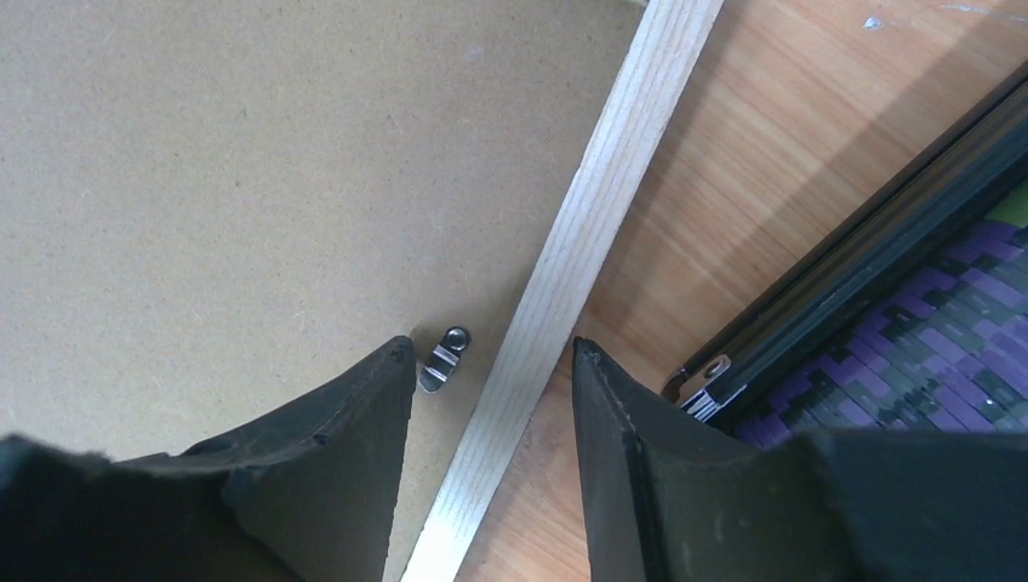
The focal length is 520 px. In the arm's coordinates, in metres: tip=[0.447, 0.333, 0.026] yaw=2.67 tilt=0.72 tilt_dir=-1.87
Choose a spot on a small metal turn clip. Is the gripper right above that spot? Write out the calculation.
Small metal turn clip: pixel (443, 358)
Going straight down, the gripper lands at: (492, 344)
Error right in the image ≈ -0.014 m
Error up in the image ≈ -0.003 m
Image right, in the arm's axes = (cos(yaw), sin(yaw)) = (cos(2.67), sin(2.67)) = (-0.891, 0.454)
Image up, in the arm's axes = (-sin(yaw), cos(yaw)) = (-0.454, -0.891)
Move = error right * image right + error up * image up = -0.014 * (-0.891, 0.454) + (-0.003) * (-0.454, -0.891) = (0.014, -0.004) m
New position = tip + move = (0.447, 0.333) + (0.014, -0.004) = (0.461, 0.329) m
Distance to move = sqrt(0.014^2 + (-0.004)^2) = 0.015 m
Lined up (within 0.02 m)? 0.015 < 0.02, so yes
